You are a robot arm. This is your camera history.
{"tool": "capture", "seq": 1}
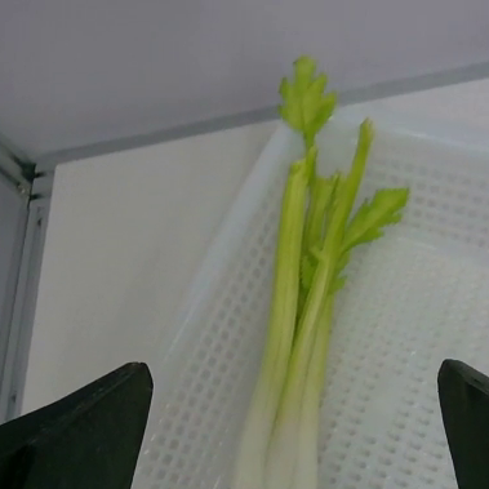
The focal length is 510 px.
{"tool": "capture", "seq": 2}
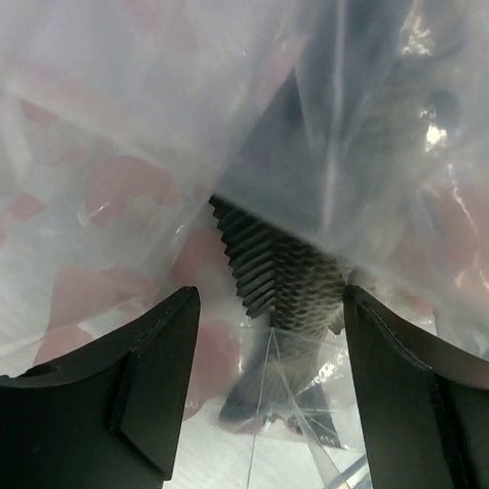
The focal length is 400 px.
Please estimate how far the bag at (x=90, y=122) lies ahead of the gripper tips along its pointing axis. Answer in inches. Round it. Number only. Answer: 1
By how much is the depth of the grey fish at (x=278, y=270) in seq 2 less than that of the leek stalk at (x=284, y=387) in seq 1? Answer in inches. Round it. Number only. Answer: 8
